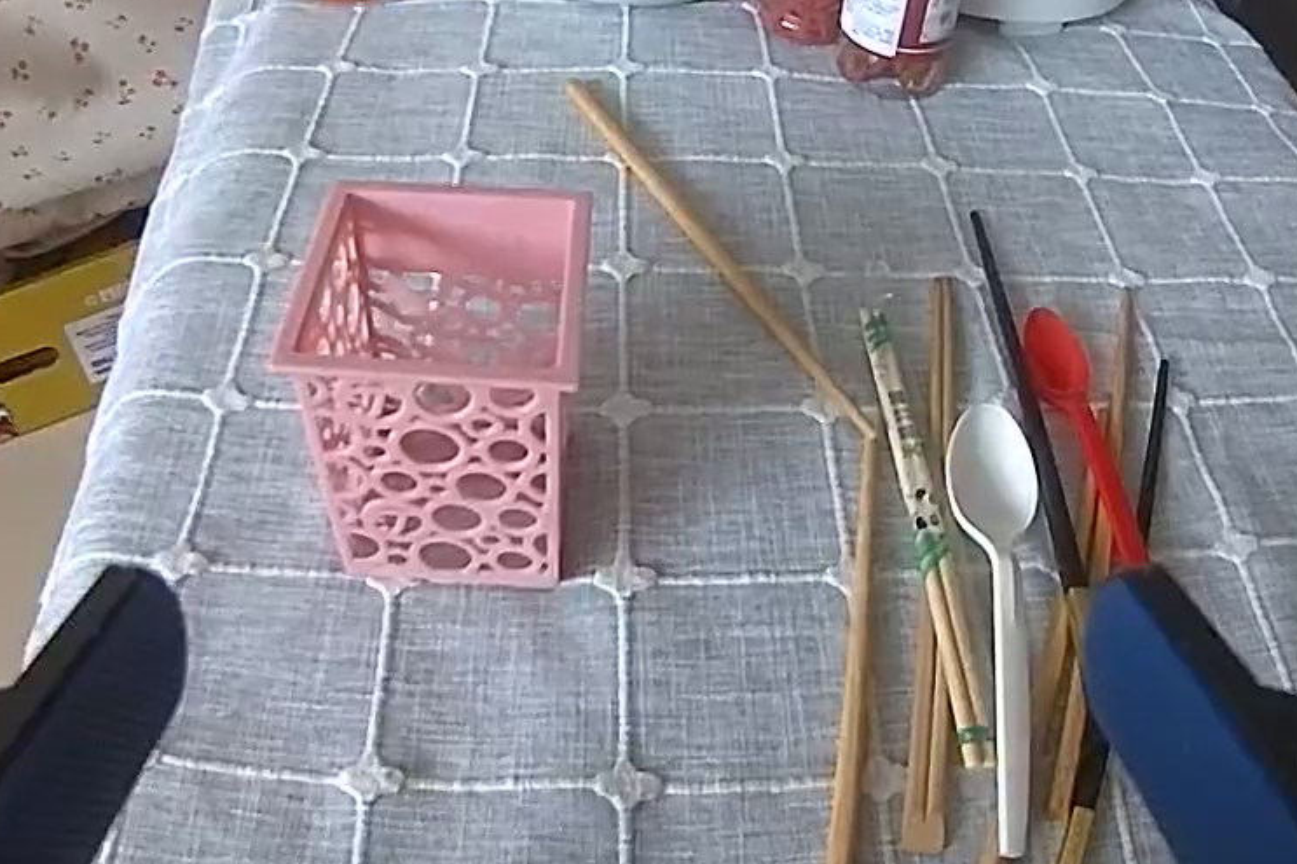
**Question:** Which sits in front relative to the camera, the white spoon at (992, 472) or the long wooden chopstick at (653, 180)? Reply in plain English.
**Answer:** Between the long wooden chopstick at (653, 180) and the white spoon at (992, 472), the nearer to the camera turns out to be the white spoon.

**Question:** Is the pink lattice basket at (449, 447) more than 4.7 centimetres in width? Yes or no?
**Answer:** yes

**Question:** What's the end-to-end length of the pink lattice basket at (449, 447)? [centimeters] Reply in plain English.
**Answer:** From one end to the other, the pink lattice basket at (449, 447) is roughly 11.7 centimetres.

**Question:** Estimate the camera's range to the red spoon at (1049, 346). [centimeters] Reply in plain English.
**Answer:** Measured from the camera, the red spoon at (1049, 346) is 38.6 centimetres away.

